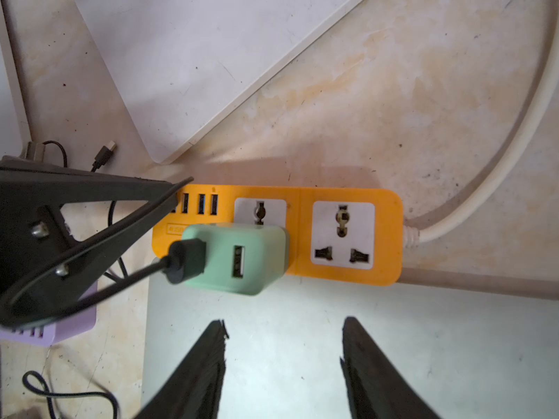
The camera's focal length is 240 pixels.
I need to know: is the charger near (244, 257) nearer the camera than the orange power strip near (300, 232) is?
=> Yes
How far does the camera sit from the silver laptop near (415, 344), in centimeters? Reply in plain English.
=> The range from the camera to the silver laptop near (415, 344) is 13.4 cm.
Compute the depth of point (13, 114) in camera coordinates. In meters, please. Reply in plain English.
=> Point (13, 114) lies at roughly 0.236 m from the camera.
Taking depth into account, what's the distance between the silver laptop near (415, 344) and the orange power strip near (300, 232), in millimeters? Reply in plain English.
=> A straight line from the silver laptop near (415, 344) to the orange power strip near (300, 232) would be 88 mm long.
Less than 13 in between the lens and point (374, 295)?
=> Yes
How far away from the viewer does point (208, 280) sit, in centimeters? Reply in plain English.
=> In this image, the depth of point (208, 280) is roughly 10.1 cm.
